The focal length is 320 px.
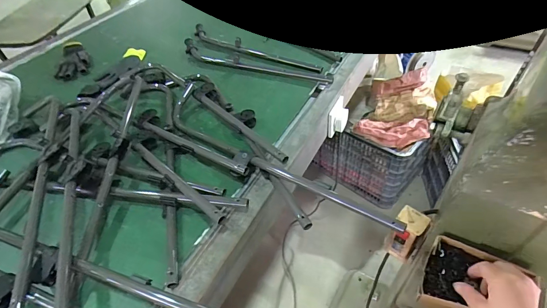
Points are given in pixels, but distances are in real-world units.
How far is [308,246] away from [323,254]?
81 millimetres

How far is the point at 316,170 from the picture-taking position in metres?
1.854

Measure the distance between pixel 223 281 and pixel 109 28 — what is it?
119.9cm

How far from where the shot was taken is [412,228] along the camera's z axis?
55.9 centimetres

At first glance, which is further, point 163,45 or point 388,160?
point 388,160

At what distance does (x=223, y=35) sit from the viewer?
123.5 cm

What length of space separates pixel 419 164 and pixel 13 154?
1.642 meters

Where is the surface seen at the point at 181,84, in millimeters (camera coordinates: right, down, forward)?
(-270, -204, 943)

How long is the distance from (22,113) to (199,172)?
2.108 ft

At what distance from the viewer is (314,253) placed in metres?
1.470

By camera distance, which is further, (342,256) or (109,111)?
(342,256)

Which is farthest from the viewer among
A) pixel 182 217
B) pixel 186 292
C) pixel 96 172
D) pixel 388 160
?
pixel 388 160

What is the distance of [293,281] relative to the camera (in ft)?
4.545

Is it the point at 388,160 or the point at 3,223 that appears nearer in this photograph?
the point at 3,223

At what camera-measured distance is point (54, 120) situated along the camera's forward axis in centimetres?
80.5

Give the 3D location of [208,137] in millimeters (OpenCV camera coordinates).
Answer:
(-163, -43, 815)

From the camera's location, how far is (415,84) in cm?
141.1

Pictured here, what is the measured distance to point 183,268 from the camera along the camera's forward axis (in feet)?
1.837

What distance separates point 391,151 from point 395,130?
97 mm

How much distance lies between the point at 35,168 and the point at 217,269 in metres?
0.477

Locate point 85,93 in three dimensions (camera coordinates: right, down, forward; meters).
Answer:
(-0.551, -0.176, 0.944)

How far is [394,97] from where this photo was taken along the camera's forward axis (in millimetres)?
1476

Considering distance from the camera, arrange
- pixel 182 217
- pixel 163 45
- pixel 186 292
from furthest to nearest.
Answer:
pixel 163 45
pixel 182 217
pixel 186 292
